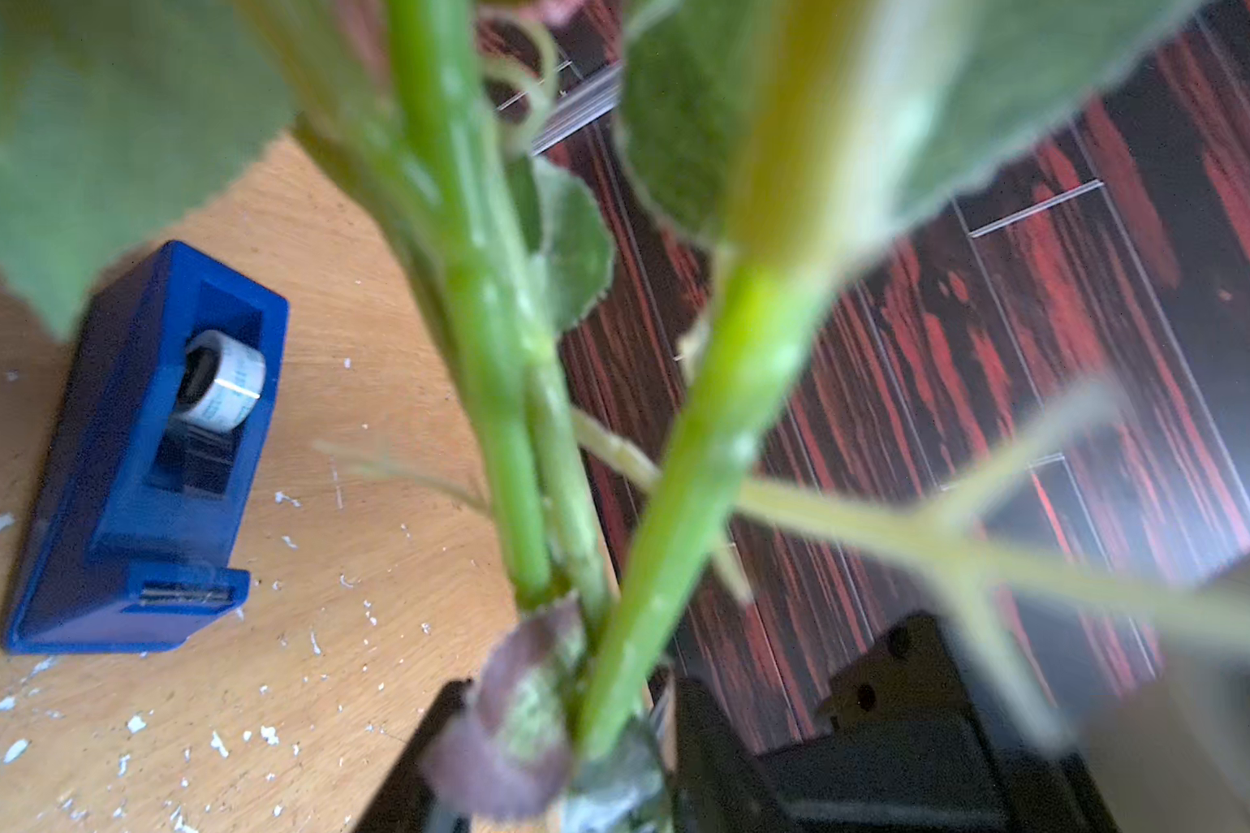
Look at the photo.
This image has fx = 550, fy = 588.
<question>What width must the gripper clear to close on the dispenser, in centimetres?</question>
<answer>8.2 cm or so.</answer>
<question>Find the distance between the dispenser and the camera. Report lengths in centimetres.</question>
<answer>Close to 19.9 cm.</answer>
